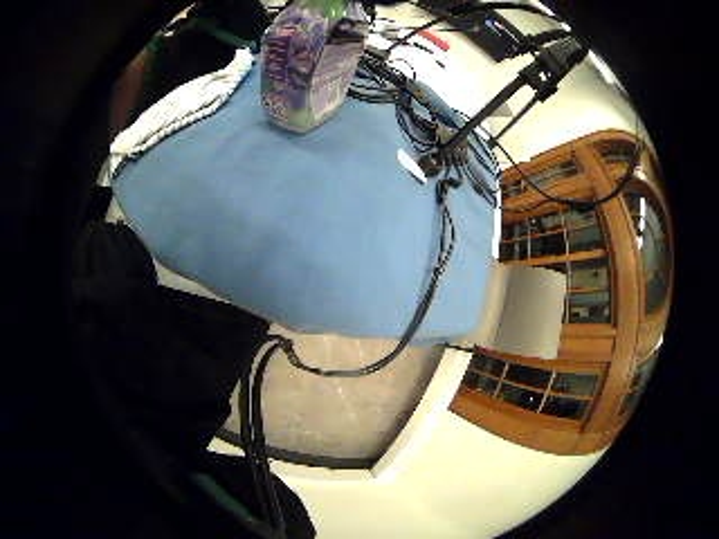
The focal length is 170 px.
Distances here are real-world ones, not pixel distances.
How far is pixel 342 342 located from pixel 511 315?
839 millimetres

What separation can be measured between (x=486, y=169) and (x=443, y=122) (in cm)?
15.7

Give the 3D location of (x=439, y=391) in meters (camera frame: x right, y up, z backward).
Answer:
(0.527, -0.941, -0.939)

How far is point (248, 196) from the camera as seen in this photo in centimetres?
13.4

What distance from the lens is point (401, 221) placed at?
197 mm

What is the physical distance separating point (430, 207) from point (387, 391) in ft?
3.495

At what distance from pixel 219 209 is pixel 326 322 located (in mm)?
149

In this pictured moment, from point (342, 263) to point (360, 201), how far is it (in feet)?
0.233

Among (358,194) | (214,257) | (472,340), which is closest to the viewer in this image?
(214,257)

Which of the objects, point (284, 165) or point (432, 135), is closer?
point (284, 165)

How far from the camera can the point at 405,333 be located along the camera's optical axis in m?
0.186

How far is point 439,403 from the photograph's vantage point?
88.8cm

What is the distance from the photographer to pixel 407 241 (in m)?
0.198

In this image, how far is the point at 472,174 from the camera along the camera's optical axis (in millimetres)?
273

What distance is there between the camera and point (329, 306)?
156 mm

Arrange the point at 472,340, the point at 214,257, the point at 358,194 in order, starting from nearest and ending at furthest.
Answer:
the point at 214,257
the point at 358,194
the point at 472,340

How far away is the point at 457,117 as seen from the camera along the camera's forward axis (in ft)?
0.925

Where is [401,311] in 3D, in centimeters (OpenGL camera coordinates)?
(4.1, -5.8, -18.5)

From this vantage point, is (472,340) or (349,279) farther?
(472,340)

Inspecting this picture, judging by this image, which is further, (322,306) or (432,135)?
(432,135)

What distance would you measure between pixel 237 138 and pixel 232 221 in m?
0.100

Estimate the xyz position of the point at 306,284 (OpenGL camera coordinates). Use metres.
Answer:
(-0.053, -0.022, -0.150)

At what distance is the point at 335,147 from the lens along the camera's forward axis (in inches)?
6.77
